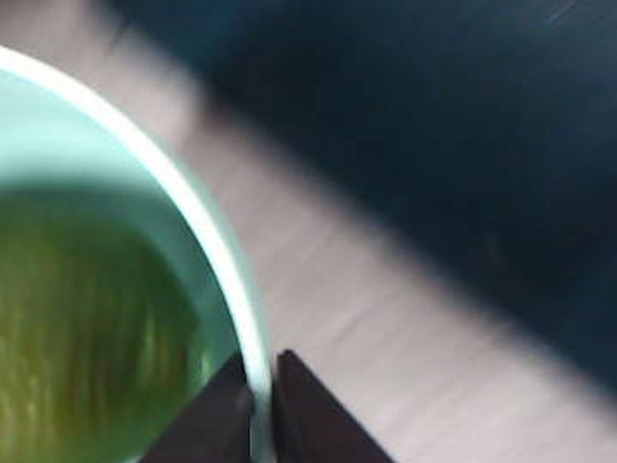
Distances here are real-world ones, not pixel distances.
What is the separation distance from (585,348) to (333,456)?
15.1cm

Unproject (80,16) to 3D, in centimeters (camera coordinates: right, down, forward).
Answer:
(-7.5, -7.1, 24.9)

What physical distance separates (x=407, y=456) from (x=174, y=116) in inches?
4.95

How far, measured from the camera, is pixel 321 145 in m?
0.234

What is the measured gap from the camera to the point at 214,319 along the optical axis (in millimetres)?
147

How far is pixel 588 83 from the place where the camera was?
222 mm

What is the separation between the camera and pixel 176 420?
0.100 metres

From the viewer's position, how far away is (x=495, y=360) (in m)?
0.230

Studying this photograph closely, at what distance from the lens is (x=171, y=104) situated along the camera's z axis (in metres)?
0.244

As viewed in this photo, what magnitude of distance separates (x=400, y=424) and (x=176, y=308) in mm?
115

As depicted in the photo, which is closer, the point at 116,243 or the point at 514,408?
the point at 116,243

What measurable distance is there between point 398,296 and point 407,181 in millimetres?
34

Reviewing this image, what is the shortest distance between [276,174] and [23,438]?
0.134 metres

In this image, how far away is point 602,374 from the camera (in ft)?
0.726

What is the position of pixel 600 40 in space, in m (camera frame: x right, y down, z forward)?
(0.081, -0.054, 0.221)

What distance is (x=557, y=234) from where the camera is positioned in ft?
0.733

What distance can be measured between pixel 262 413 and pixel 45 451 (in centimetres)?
3.8

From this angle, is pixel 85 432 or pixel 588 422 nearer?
pixel 85 432

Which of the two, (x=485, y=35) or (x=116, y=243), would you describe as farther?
(x=485, y=35)

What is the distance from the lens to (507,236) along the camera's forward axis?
0.226 metres

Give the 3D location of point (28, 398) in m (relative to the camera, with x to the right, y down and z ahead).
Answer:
(-0.043, 0.026, 0.119)
